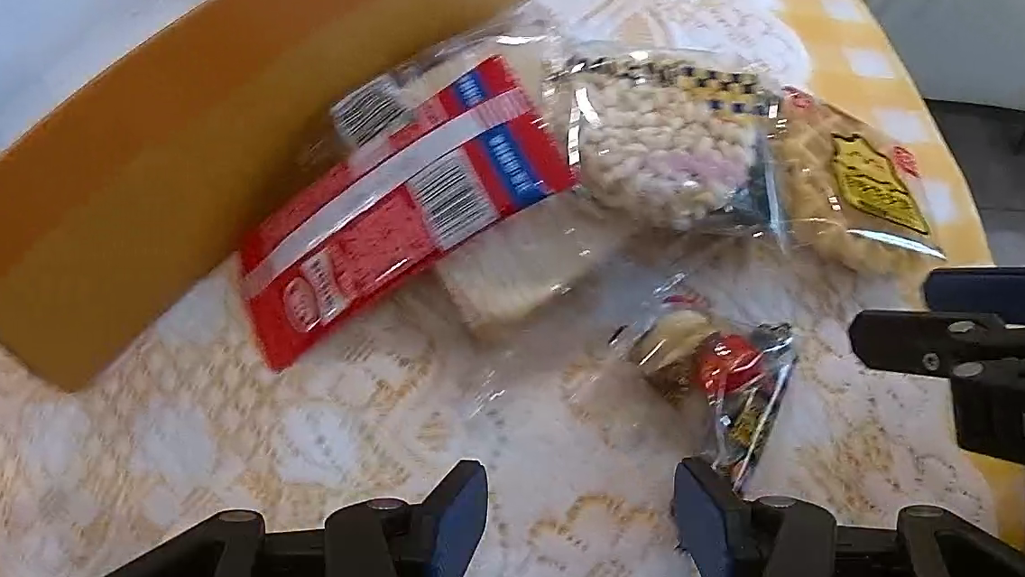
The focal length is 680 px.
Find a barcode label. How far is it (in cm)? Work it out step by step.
Pixel: (452, 201)
Edges: (423, 216), (480, 184)
Apparent size = sqrt((480 - 423)^2 + (216 - 184)^2) = 65 px
Actual size: about 2.3 cm
Depth = focal length * actual size / apparent size = 680 * 2.3 / 65 = 24.1 cm
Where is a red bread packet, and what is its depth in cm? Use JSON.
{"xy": [477, 157], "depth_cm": 23.1}
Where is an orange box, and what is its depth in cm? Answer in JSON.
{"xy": [102, 84], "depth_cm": 15.6}
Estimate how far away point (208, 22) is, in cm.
17.7
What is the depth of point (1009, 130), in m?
1.002
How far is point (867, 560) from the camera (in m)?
0.088
